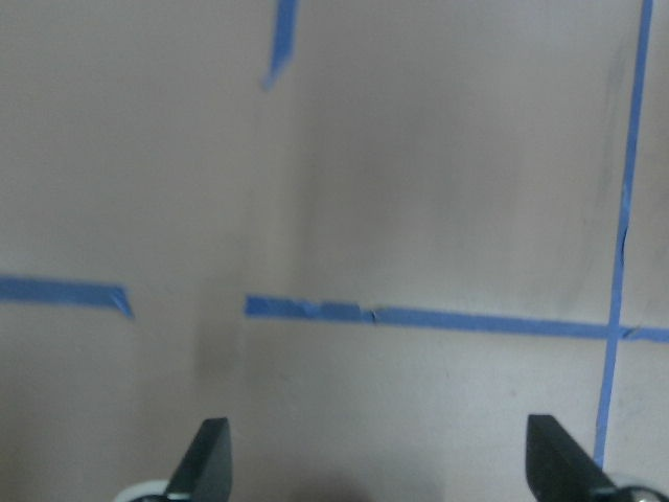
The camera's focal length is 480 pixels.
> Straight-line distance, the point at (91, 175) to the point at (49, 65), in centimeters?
5.2 centimeters
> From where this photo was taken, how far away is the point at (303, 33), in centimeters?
25.4 centimeters
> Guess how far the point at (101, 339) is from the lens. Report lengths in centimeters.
22.7 centimeters
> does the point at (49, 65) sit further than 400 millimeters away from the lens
no
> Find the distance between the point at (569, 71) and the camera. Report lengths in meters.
0.303 meters
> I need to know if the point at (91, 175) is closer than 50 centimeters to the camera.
yes
